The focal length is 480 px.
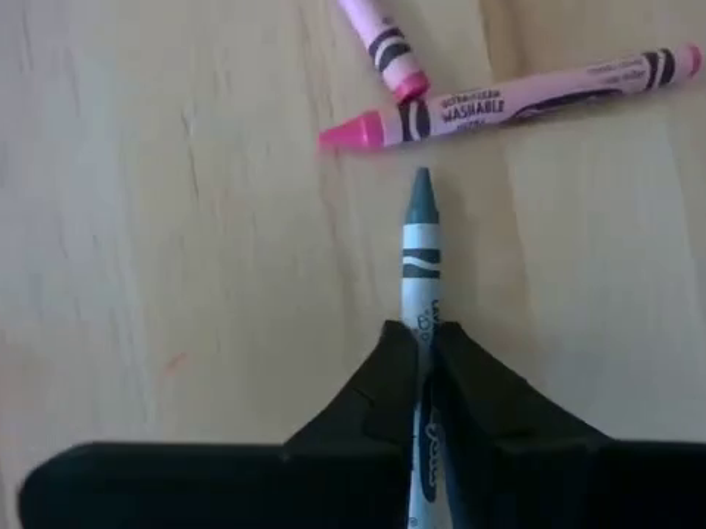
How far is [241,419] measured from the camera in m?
0.093

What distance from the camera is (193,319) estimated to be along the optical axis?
0.303 feet

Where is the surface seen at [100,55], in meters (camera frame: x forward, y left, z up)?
(0.091, 0.047, 0.039)

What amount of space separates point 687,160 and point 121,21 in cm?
11.6

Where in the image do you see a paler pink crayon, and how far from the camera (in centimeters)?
(383, 43), 9.0 centimeters

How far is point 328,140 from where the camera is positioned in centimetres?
9.2

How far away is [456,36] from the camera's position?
93 millimetres

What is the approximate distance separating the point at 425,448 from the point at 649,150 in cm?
7.6

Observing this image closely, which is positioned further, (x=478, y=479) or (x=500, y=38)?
(x=500, y=38)

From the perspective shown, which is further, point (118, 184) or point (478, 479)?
point (118, 184)

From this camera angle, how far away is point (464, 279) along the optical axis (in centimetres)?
9.4

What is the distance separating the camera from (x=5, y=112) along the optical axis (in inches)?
3.56

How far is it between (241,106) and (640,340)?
3.67 inches

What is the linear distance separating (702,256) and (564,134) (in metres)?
0.040

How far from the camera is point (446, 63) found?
93mm

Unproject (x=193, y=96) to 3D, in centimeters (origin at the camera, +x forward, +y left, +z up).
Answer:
(9.2, 3.0, 3.2)

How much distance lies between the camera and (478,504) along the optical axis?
0.210ft
